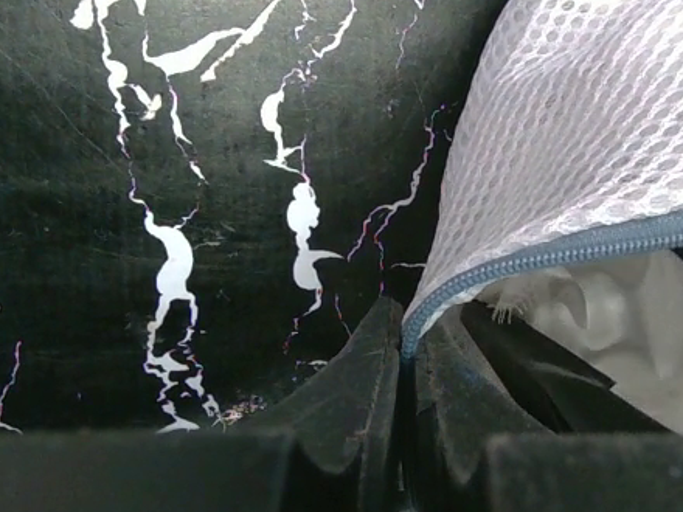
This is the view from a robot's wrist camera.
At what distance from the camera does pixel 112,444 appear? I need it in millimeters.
35 mm.
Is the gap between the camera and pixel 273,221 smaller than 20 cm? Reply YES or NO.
YES.
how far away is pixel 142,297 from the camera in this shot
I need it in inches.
6.6 in.
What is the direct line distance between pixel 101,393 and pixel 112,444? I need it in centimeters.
14.5 cm.
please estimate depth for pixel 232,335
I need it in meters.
0.177 m.
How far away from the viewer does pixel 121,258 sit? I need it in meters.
0.163 m.
